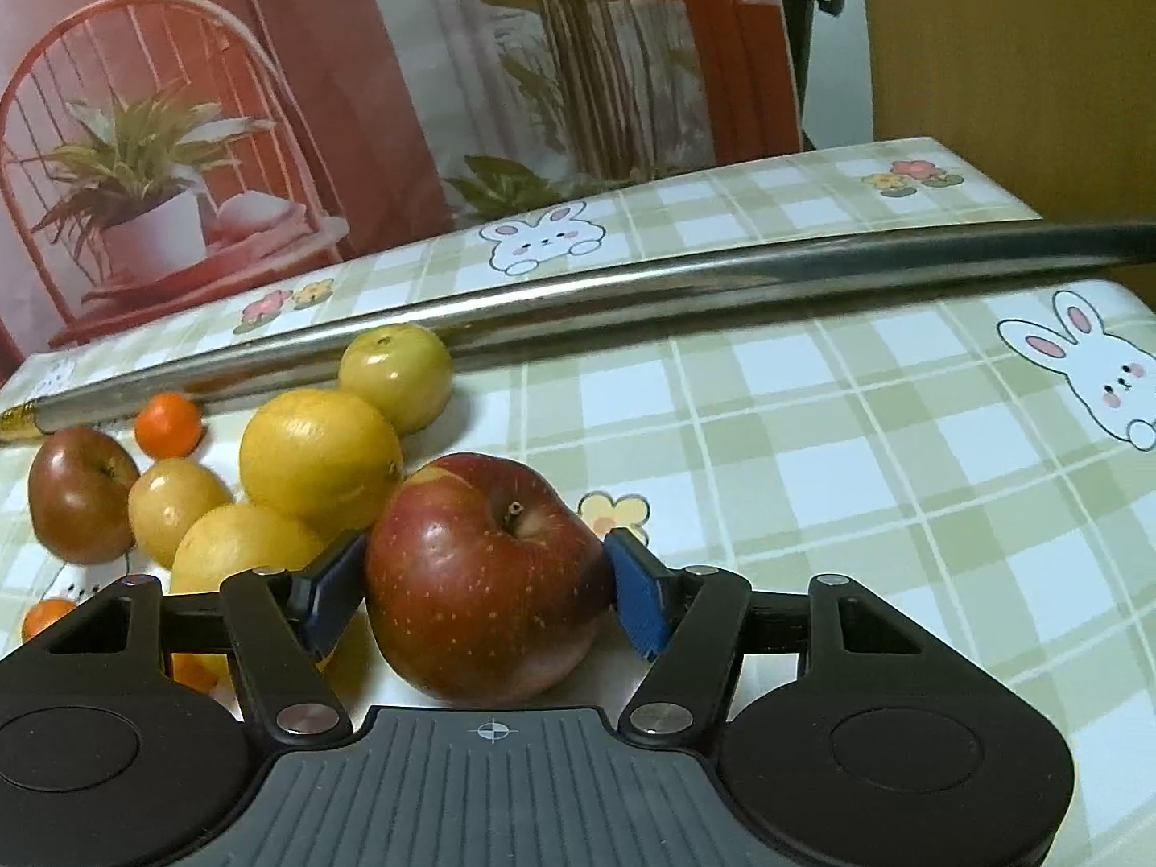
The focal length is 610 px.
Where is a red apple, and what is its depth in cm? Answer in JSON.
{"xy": [486, 580], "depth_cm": 11.3}
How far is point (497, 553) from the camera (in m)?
0.12
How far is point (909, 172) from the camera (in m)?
0.31
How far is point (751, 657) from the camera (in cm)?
12.9
